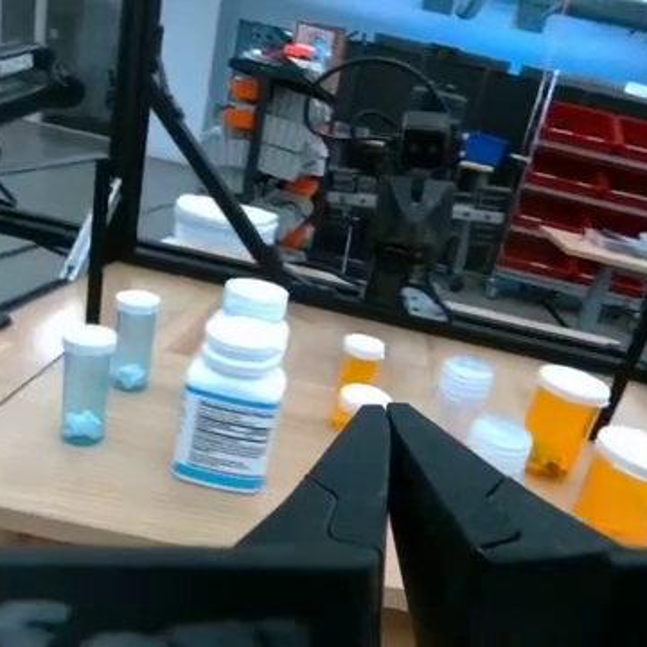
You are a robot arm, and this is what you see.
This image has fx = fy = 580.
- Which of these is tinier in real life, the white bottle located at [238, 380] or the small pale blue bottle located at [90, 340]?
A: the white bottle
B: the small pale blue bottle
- B
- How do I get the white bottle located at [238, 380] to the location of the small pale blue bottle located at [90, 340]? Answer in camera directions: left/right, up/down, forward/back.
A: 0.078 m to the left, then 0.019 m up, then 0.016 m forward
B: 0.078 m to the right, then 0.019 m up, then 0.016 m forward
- A
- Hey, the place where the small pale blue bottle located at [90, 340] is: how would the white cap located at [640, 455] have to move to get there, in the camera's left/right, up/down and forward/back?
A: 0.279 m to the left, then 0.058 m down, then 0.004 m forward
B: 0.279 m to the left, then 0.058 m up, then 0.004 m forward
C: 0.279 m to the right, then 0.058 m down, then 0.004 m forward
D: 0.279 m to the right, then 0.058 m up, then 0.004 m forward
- B
